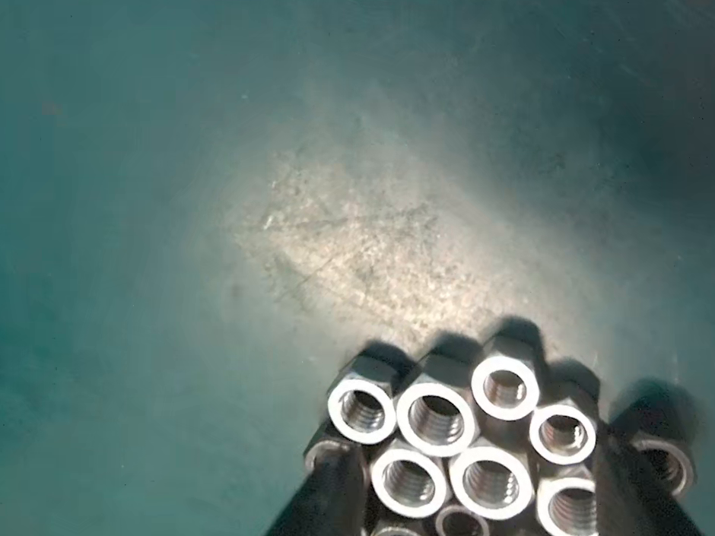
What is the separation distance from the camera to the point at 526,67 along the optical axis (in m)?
0.11

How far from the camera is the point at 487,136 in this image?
12.2cm

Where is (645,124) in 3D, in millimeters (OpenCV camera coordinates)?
(68, -31, 107)

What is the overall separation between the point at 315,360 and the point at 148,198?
6.7cm

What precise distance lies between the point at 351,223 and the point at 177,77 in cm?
6.0

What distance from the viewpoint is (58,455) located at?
223mm

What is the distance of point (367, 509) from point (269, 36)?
0.13 metres

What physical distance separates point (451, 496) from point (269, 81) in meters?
0.12

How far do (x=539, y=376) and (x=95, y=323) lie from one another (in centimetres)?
14.5

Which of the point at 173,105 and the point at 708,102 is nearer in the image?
the point at 708,102

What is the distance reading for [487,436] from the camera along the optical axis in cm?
14.2

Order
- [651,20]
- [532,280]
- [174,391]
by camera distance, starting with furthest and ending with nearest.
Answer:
[174,391], [532,280], [651,20]

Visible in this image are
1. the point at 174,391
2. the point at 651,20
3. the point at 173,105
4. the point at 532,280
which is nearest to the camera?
the point at 651,20

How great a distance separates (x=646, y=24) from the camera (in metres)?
0.10

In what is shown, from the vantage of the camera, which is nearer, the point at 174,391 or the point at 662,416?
the point at 662,416

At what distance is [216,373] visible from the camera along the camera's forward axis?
182 millimetres

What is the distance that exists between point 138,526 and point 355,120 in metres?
0.17

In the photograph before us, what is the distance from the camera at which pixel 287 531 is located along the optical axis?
0.08 metres

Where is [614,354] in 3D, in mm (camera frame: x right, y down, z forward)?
(70, 22, 130)

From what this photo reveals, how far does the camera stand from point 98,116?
0.532ft

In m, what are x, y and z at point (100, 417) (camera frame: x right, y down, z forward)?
(-0.086, 0.047, 0.208)

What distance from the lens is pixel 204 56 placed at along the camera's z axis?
0.14 m

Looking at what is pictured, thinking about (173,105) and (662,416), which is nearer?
(662,416)
